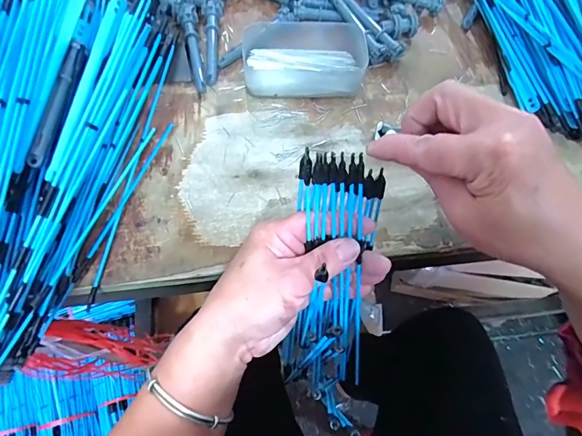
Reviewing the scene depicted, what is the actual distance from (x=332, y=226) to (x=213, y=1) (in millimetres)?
321

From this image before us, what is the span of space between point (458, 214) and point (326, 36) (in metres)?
0.286

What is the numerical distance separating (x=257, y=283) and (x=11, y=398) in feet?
3.131

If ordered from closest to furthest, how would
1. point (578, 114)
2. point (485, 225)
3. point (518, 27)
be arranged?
point (485, 225)
point (578, 114)
point (518, 27)

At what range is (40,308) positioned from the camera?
27.7 cm

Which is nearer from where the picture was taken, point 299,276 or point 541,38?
point 299,276

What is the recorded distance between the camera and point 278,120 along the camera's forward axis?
402 mm

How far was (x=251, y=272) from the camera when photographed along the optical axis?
0.258 meters

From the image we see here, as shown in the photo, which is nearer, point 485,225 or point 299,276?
point 485,225

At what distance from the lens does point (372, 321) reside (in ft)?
2.870

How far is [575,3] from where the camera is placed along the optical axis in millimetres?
401

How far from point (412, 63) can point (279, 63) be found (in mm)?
144

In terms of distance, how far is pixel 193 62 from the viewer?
0.417m

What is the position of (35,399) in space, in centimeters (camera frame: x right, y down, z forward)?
(-56.1, 39.9, 90.9)

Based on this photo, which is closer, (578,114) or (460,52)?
(578,114)

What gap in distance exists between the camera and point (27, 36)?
0.335m

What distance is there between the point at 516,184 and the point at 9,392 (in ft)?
3.608

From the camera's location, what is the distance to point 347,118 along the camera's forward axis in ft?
1.335

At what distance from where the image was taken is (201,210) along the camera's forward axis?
35.7cm

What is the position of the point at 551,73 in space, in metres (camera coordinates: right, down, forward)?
(0.255, -0.142, 0.405)

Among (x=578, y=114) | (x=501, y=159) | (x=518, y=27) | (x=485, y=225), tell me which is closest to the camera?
(x=501, y=159)

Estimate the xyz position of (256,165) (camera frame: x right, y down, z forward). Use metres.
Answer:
(-0.032, -0.048, 0.380)

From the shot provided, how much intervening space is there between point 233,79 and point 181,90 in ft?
0.174
